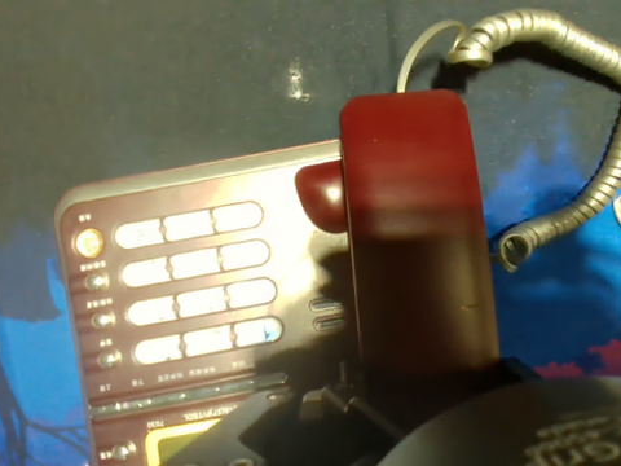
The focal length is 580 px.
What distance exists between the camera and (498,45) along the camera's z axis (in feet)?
0.91

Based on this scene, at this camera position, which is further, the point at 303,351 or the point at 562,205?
the point at 562,205

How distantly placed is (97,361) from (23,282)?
0.229 feet

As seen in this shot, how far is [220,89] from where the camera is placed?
0.976 feet

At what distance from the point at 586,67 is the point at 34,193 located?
11.36 inches

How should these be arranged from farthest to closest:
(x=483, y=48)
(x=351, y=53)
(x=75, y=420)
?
(x=75, y=420), (x=351, y=53), (x=483, y=48)

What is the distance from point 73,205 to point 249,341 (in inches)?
4.12

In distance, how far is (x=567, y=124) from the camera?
29.7cm

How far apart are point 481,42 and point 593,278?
0.14m

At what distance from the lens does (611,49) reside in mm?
283

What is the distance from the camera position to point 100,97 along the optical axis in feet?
0.98

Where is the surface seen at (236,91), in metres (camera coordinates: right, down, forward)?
(-0.037, -0.072, 0.298)

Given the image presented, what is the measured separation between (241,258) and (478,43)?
0.15 m

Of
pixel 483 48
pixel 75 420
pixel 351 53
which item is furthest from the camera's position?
pixel 75 420

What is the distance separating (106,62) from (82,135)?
0.126ft

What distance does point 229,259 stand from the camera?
27.7 centimetres

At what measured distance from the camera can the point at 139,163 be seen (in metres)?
0.30

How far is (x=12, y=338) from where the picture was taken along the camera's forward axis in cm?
31.7

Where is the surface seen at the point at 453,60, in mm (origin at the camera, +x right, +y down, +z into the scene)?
(68, -82, 277)

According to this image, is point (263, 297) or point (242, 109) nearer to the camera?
point (263, 297)

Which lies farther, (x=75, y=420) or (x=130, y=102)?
(x=75, y=420)

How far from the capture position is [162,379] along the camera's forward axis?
275mm

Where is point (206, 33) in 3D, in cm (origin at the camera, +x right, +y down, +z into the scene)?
(-5.2, -9.9, 29.5)
